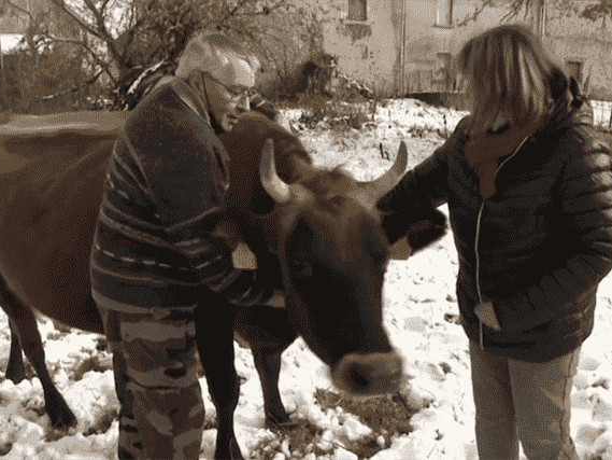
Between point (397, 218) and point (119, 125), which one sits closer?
point (397, 218)

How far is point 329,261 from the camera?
2.03 meters

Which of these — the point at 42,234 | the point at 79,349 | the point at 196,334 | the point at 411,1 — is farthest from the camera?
the point at 411,1

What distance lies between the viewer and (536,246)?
1.89 meters

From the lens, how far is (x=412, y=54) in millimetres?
19442

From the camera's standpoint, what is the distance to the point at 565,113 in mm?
1781

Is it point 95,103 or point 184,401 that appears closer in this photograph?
point 184,401

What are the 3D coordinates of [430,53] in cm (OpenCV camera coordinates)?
(466, -659, 1979)

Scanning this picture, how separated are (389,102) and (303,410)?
12.5 meters

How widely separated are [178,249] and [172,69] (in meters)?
7.87

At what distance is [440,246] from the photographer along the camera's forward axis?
6.38 m

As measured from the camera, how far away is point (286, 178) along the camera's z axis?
2381mm

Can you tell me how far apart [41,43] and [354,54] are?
10932 millimetres

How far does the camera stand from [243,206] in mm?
2406

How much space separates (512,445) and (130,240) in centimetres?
178

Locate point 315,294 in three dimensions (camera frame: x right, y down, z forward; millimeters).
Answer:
(38, 252, 2066)

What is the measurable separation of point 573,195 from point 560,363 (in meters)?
0.65

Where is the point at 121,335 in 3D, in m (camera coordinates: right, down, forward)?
(-0.78, 0.44, 2.22)

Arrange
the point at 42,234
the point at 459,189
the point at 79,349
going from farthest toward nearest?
the point at 79,349
the point at 42,234
the point at 459,189

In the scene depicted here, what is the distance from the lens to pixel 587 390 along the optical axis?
3416 mm

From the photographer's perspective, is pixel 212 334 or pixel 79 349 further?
pixel 79 349

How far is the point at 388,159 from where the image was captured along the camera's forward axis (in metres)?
9.02

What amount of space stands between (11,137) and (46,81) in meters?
7.75
